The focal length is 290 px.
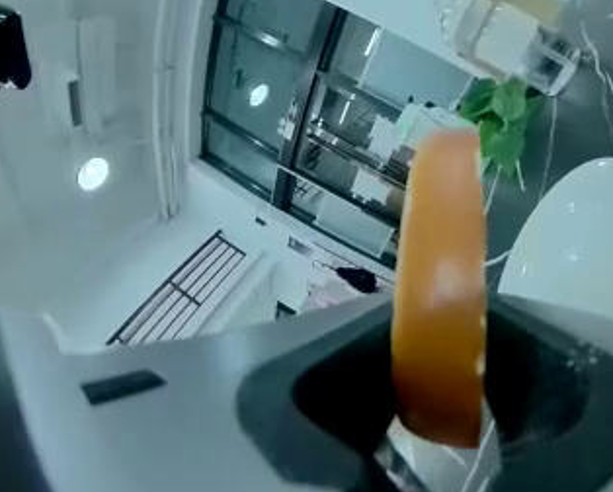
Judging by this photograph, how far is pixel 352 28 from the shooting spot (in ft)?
9.516

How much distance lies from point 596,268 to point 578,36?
1.177ft

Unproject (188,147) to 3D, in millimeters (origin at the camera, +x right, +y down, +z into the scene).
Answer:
(-2101, -1543, 5235)

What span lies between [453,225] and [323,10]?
3848mm

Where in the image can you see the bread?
(444,268)

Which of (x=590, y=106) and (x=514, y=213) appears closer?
(x=590, y=106)

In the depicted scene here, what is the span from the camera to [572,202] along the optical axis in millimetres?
143

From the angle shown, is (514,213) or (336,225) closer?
(514,213)

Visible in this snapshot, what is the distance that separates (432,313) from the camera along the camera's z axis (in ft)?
0.244

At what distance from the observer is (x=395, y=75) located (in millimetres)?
3000

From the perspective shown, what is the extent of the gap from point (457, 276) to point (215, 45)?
5.240 m

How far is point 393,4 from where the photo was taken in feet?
7.411

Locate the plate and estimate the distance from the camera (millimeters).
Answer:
(592, 241), 118 millimeters

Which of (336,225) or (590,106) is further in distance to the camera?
(336,225)

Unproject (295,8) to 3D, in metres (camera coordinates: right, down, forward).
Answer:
(-0.394, -2.835, 3.097)

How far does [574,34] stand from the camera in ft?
0.715

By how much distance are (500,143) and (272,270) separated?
557.6 centimetres

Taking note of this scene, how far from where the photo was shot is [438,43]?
2282mm

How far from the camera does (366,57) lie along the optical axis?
3055mm
